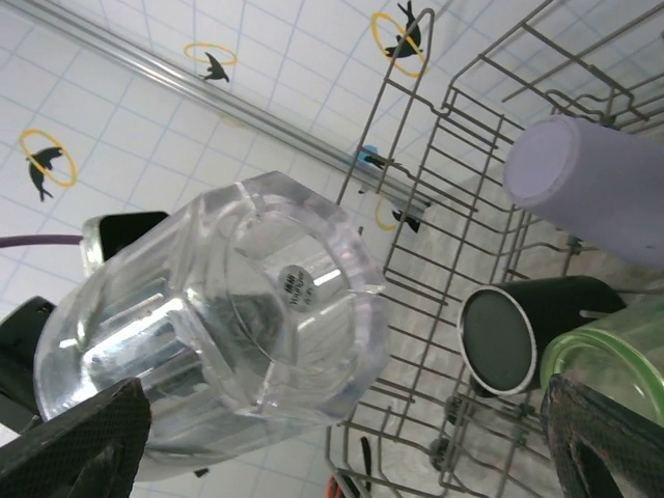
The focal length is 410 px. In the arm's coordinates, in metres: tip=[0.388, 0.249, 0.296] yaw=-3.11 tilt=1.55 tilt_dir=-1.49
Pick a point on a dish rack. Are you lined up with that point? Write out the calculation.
Dish rack: pixel (469, 218)
Going straight down, the gripper lands at: (344, 397)
Error right in the picture ≈ -0.040 m, ignoring height (the point only appears right of the landing spot because of the viewpoint)
Error up in the picture ≈ 0.379 m
Picture right, in the arm's axes = (cos(yaw), sin(yaw)) = (cos(-3.11), sin(-3.11)) = (-1.000, -0.032)
Picture up, in the arm's axes = (-sin(yaw), cos(yaw)) = (0.032, -1.000)
Move = error right × picture right + error up × picture up = -0.040 × (-1.000, -0.032) + 0.379 × (0.032, -1.000) = (0.052, -0.378) m
Target = tip + move = (0.388, 0.249) + (0.052, -0.378) = (0.440, -0.129) m
Length of the move = √(0.052² + (-0.378)²) = 0.382 m
Lined up (within 0.02 m)? 0.382 ≥ 0.02, so no
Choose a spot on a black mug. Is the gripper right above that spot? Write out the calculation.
Black mug: pixel (510, 321)
Going straight down, the gripper lands at: (344, 397)
Error right in the picture ≈ -0.036 m, ignoring height (the point only appears right of the landing spot because of the viewpoint)
Error up in the picture ≈ 0.157 m
Picture right, in the arm's axes = (cos(yaw), sin(yaw)) = (cos(-3.11), sin(-3.11)) = (-1.000, -0.032)
Picture up, in the arm's axes = (-sin(yaw), cos(yaw)) = (0.032, -1.000)
Move = error right × picture right + error up × picture up = -0.036 × (-1.000, -0.032) + 0.157 × (0.032, -1.000) = (0.041, -0.156) m
Target = tip + move = (0.388, 0.249) + (0.041, -0.156) = (0.429, 0.093) m
Length of the move = √(0.041² + (-0.156)²) = 0.161 m
Lined up (within 0.02 m)? 0.161 ≥ 0.02, so no
